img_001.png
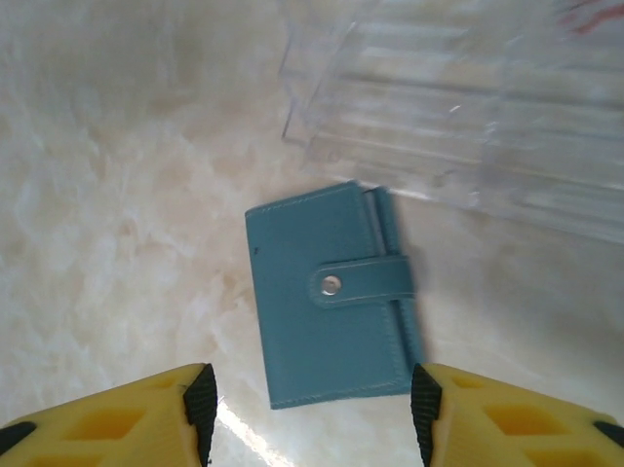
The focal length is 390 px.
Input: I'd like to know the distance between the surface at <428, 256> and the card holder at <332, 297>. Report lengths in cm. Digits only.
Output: 5
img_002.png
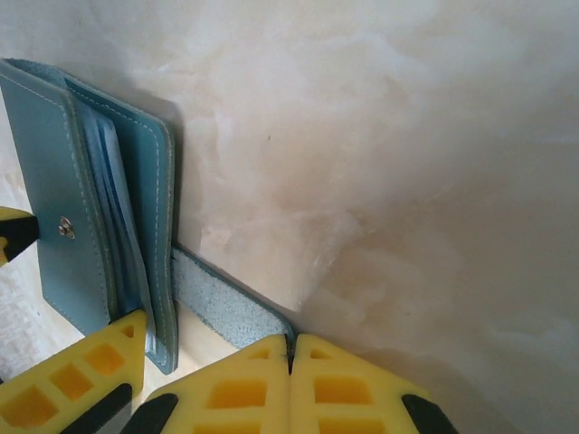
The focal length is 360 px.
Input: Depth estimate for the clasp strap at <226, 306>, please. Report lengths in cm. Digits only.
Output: 11
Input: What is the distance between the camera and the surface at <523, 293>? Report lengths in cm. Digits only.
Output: 6
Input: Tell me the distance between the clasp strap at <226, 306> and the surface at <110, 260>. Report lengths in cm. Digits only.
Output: 5
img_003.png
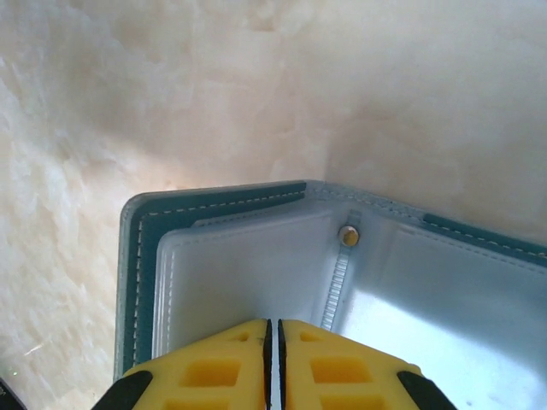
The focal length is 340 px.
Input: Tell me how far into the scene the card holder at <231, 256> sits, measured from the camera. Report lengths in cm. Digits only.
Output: 8
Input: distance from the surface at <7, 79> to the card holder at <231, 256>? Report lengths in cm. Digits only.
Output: 23
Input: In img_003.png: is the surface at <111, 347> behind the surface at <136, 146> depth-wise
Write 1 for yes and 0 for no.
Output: 1
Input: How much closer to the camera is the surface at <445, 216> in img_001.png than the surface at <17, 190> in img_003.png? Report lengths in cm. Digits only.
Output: 4
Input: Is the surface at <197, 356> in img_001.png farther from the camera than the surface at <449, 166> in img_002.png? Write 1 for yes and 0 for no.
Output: 1
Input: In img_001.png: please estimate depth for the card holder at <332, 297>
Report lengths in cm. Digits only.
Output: 19
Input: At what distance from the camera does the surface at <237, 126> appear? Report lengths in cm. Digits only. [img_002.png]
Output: 9
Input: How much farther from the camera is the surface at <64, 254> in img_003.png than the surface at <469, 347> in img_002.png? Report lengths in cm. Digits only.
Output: 15
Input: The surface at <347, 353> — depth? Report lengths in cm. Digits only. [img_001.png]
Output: 18
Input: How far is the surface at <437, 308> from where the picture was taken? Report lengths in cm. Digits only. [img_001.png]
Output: 19
